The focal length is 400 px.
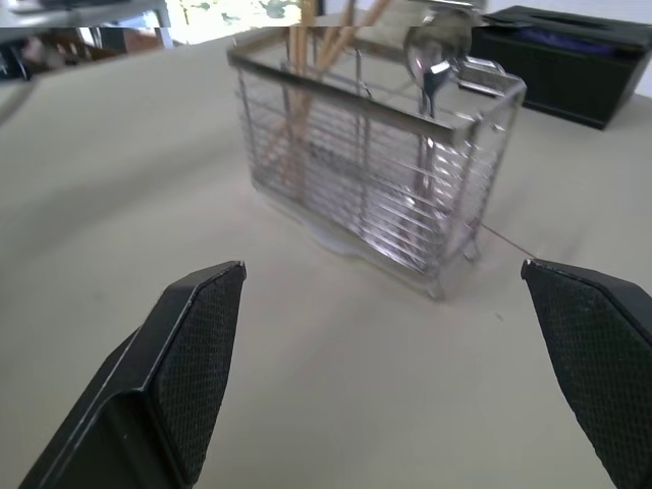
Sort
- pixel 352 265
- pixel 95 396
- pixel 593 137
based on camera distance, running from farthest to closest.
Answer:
pixel 593 137 → pixel 352 265 → pixel 95 396

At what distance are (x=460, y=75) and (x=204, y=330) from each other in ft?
0.77

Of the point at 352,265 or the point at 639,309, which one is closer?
the point at 639,309

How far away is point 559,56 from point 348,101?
0.40 m

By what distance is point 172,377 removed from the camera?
0.06 m

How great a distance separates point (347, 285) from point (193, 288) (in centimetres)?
23.7

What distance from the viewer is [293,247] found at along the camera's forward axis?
1.125 feet

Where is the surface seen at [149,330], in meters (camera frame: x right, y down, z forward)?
(-0.028, 0.014, 0.066)

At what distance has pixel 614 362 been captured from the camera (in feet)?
0.23

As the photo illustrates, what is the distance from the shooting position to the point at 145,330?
6.6 centimetres

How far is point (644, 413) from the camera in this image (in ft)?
0.21

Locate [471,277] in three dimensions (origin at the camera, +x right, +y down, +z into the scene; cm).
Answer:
(11.6, 2.5, 30.8)

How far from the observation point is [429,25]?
232 mm

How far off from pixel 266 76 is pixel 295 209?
0.421ft

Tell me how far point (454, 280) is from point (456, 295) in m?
0.02

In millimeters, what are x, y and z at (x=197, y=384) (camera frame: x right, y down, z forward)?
(-22, 25, 71)

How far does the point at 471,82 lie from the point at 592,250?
7.30 inches

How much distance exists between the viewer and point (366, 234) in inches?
12.70

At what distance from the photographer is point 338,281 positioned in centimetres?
31.3

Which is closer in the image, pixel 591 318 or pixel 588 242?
pixel 591 318

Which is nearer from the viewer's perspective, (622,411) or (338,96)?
(622,411)

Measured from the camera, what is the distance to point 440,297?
0.966 ft

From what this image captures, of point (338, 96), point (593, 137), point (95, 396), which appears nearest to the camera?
point (95, 396)
